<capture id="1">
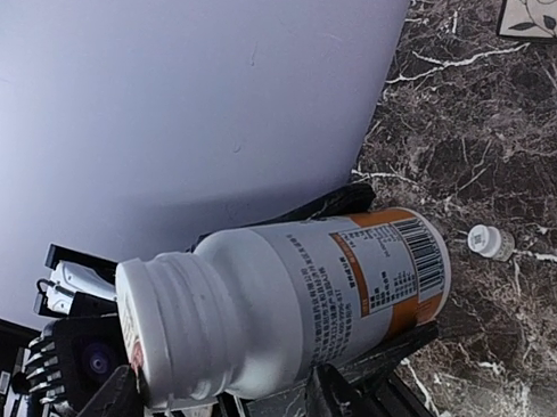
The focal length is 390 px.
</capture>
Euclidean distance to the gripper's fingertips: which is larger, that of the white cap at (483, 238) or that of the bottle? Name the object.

white cap

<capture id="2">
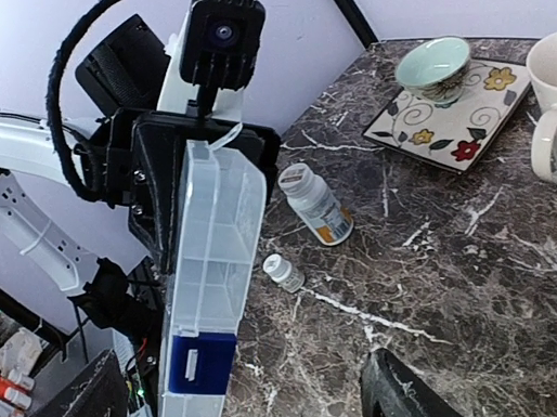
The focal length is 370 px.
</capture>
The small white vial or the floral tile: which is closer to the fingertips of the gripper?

small white vial

